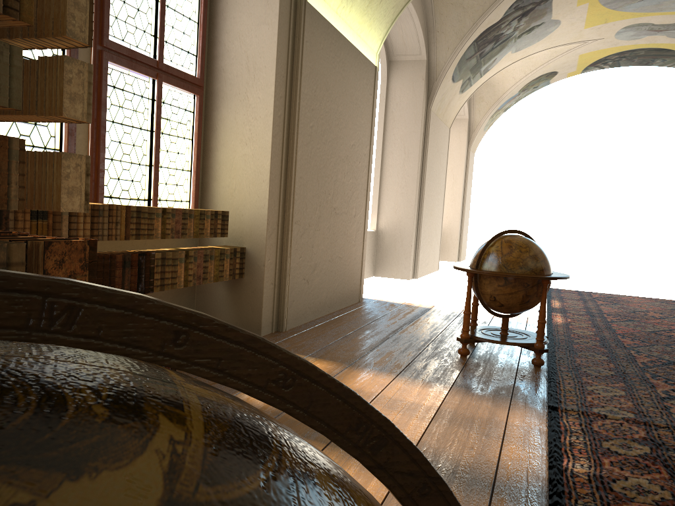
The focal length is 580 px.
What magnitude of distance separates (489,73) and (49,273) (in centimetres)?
1630

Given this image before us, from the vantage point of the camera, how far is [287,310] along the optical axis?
7.22 metres

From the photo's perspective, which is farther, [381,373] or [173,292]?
[173,292]

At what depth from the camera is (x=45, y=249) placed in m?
2.54

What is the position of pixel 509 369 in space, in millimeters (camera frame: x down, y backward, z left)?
(1087, -6069, -1783)

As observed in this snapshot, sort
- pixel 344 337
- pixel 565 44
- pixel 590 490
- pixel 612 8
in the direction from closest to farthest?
pixel 590 490, pixel 344 337, pixel 612 8, pixel 565 44

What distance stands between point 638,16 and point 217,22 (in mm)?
14083

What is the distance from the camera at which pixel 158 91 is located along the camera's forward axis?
5.94m

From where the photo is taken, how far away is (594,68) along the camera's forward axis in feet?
69.4

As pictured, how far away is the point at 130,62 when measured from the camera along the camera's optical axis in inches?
218

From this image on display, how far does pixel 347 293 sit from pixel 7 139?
24.1 feet

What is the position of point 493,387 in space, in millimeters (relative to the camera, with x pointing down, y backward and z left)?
(1124, -5364, -1431)

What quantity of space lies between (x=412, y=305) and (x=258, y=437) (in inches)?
387

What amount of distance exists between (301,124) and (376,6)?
9.91ft

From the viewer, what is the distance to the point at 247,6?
261 inches

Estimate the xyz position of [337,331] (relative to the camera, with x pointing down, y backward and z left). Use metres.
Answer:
(0.85, -7.45, 0.00)

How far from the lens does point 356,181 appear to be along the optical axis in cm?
935

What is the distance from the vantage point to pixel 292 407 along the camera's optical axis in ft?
1.42

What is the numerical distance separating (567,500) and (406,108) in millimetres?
11949

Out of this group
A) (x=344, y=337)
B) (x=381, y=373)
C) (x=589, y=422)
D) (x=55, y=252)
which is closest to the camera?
(x=55, y=252)

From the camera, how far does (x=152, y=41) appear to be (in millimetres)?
5895

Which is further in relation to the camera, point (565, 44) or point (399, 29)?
point (565, 44)
